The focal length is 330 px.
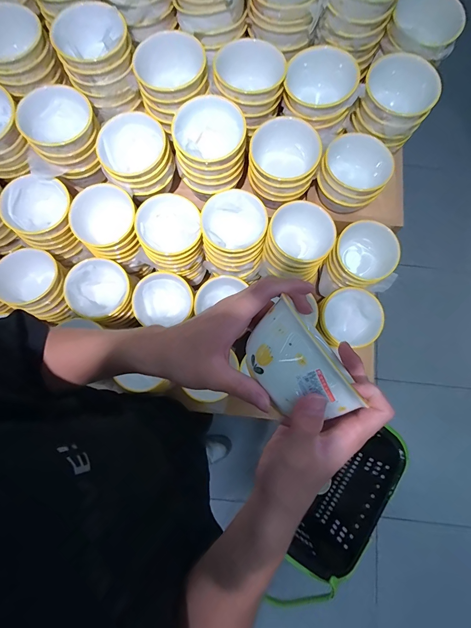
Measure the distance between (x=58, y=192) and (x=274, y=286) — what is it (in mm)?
577

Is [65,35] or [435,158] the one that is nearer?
[65,35]

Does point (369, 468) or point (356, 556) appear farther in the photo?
point (369, 468)

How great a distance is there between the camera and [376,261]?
2.001ft

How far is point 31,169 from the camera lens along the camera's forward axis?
0.594 m

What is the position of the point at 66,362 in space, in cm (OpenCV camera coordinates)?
(-17.9, 5.2, 34.4)

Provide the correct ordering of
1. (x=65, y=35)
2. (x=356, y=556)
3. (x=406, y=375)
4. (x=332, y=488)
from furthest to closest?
(x=406, y=375) > (x=332, y=488) > (x=356, y=556) > (x=65, y=35)

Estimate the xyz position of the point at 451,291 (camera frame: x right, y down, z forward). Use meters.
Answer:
(1.031, -0.106, 1.548)

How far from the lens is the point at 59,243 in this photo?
0.627 meters

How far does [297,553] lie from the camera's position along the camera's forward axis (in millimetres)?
1097

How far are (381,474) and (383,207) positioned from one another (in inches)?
38.06

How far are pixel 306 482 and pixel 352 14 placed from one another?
0.648 m

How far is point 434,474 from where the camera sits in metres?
2.036

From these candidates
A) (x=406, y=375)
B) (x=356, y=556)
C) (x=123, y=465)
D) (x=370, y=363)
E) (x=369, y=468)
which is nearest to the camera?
(x=123, y=465)

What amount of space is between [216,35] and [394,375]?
151.1 centimetres

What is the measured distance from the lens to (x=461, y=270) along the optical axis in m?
1.597

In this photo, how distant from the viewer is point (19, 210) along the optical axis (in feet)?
1.977

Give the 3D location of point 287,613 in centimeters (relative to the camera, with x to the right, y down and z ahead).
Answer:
(29.8, 173.0, 187.4)

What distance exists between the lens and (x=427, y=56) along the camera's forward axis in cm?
54.3

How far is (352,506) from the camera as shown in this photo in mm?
1181

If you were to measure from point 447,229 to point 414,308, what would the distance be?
464mm

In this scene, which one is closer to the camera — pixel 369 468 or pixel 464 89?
pixel 369 468

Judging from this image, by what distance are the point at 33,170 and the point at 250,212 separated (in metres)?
0.402
